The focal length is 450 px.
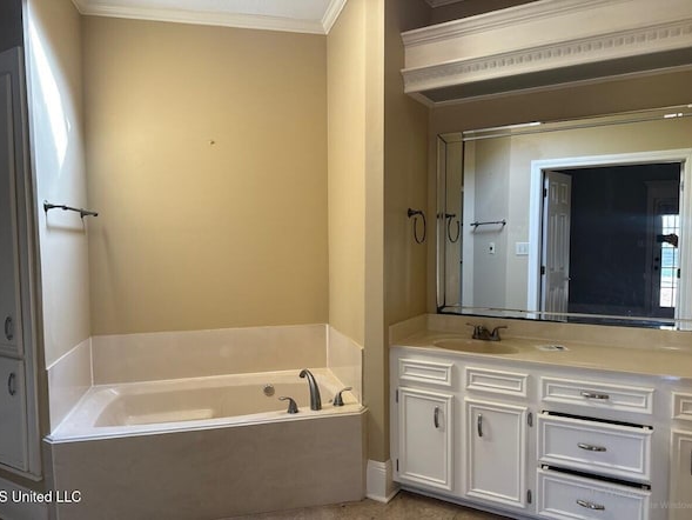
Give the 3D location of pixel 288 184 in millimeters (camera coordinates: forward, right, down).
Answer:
(2952, -378, -498)

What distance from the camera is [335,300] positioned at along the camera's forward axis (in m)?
2.91

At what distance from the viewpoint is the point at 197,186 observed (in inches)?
112

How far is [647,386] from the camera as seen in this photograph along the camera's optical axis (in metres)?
1.81

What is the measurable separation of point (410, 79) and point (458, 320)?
1390 mm

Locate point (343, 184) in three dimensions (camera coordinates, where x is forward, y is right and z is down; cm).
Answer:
(271, -1, -46)

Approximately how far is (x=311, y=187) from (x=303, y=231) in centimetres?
29

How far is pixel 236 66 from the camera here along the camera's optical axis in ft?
9.37

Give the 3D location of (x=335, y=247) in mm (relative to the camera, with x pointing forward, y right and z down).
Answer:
(2878, -68, -79)

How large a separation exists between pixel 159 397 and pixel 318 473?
44.8 inches

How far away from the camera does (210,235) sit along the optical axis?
9.43ft

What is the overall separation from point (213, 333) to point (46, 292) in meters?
1.02

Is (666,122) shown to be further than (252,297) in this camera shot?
No

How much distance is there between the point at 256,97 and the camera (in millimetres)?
2888

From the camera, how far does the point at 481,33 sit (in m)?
2.21

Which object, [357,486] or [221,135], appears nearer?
[357,486]

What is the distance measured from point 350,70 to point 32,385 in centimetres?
227

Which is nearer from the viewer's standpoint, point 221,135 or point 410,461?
point 410,461

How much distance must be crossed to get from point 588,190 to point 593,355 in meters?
0.89

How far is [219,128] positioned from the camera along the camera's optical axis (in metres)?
2.85

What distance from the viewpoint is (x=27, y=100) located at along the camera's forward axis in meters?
2.02
